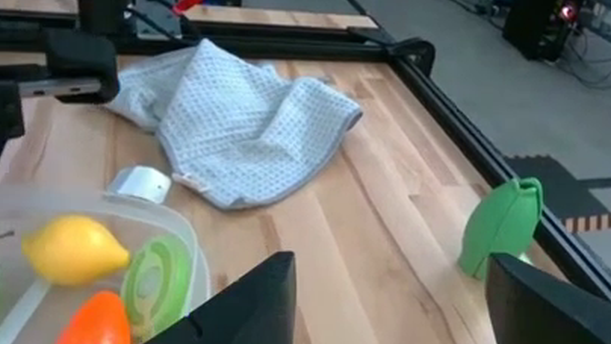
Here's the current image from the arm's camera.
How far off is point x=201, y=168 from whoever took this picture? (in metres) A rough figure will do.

I'd say 0.45 m.

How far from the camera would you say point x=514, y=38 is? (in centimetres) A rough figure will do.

I'd estimate 351 cm.

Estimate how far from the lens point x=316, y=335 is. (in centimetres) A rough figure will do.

Around 33 cm.

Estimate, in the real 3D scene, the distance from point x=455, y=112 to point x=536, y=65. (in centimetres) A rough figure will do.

I get 316 cm.

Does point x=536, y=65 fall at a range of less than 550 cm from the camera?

Yes

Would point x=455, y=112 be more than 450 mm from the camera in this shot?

Yes

